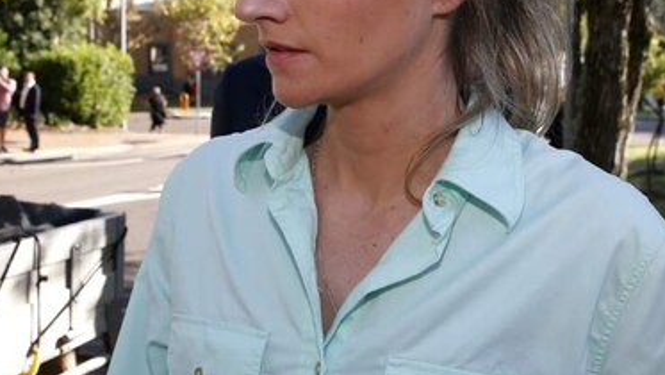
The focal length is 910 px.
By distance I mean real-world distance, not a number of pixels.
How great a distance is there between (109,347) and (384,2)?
3.00m

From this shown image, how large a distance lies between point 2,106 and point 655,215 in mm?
20768

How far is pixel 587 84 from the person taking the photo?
5.74 meters

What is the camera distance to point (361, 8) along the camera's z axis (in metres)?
1.46

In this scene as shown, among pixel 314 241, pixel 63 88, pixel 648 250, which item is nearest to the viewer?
pixel 648 250

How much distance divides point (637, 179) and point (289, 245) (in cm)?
1660

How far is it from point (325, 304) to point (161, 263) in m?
0.32

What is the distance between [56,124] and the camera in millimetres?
28470

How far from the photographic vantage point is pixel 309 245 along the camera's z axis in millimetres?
1534

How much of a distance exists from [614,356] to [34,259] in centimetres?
240

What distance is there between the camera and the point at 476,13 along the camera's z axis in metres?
1.62

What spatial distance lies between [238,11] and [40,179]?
15901 millimetres

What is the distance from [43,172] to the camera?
17.9 meters

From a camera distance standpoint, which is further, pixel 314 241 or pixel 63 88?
pixel 63 88

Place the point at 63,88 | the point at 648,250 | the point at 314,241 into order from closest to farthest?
the point at 648,250, the point at 314,241, the point at 63,88

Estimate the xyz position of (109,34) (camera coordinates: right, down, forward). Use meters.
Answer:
(-12.22, -8.41, 49.83)

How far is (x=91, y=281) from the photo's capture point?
12.2 feet

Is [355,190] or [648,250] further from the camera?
[355,190]

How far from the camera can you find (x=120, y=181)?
16.5 m

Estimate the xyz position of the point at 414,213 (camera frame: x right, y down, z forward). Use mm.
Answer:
(143, 43, 1592)

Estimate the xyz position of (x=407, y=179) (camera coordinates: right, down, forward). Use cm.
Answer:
(13, -2, 160)

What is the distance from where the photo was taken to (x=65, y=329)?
3.56m
